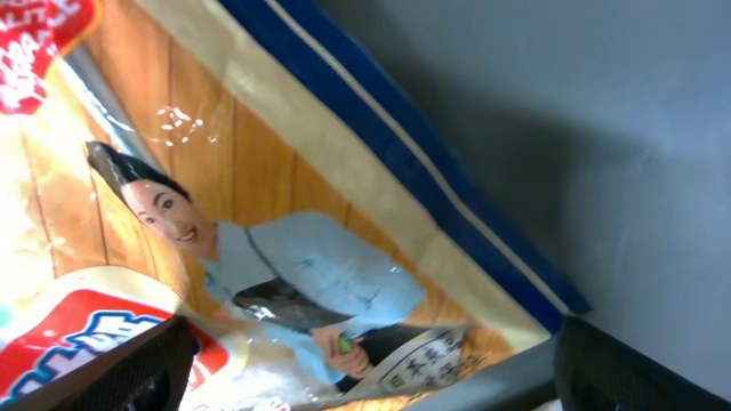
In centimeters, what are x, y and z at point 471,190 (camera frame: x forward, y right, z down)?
(8.8, 2.5, -0.4)

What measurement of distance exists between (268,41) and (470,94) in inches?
1.70

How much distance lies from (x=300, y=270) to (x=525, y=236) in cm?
5.5

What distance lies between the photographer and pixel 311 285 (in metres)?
0.081

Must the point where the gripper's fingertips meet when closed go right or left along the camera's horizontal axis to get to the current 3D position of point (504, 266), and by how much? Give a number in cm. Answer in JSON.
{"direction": "right", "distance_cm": 3.3}

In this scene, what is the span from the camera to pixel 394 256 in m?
0.081

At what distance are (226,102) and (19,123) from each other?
0.043m

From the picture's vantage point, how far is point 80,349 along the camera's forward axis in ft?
0.293

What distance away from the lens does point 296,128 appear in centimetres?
7.1

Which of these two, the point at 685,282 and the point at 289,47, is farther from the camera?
the point at 685,282

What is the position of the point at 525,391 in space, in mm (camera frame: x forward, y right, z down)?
(101, 44, 51)

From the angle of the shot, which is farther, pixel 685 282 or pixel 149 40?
pixel 685 282

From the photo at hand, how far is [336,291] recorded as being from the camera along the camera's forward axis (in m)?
0.081

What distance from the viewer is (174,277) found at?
82 millimetres

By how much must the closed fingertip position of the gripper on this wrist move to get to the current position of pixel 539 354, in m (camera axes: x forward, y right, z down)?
(0.001, 0.046, 0.005)

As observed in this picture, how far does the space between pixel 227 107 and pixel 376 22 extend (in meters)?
0.036

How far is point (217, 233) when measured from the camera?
7.8cm

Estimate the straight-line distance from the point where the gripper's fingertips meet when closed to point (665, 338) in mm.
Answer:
80

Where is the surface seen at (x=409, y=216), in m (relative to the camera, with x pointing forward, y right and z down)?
(0.079, 0.009, 0.002)

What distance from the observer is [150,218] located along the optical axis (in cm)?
7.5

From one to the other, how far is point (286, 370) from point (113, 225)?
51mm

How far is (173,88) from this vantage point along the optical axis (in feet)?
0.226

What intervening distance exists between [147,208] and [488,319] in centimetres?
7.9
